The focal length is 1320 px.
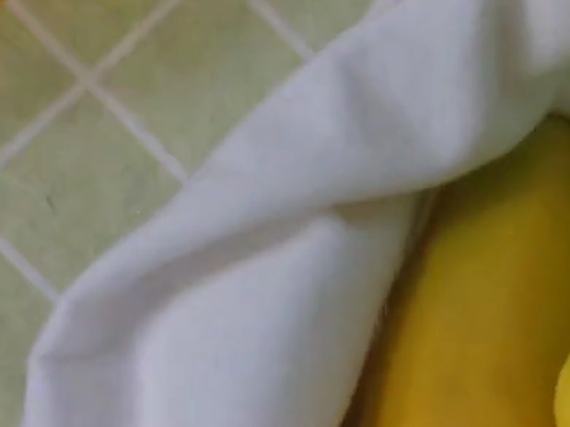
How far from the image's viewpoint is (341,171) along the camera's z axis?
8.31 inches

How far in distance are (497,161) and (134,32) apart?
0.10 m

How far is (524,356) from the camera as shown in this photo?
0.21 metres

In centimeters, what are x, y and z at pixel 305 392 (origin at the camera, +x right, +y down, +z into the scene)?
(0.3, 2.7, 20.4)

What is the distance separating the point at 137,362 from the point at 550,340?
65 mm

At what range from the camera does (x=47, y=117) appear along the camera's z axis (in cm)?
29.9

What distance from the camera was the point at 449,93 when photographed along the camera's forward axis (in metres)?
0.22

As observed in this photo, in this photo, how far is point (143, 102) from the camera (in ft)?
0.98

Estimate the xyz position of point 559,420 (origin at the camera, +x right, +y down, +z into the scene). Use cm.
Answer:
(4.2, 3.2, 20.0)

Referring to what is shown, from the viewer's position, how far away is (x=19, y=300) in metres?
0.30

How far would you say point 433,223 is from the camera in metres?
0.23

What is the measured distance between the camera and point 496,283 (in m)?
0.21

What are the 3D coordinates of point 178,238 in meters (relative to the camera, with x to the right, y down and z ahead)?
(-0.016, 0.004, 0.213)

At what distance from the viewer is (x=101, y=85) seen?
29.9 centimetres

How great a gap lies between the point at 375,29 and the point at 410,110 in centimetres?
1.5
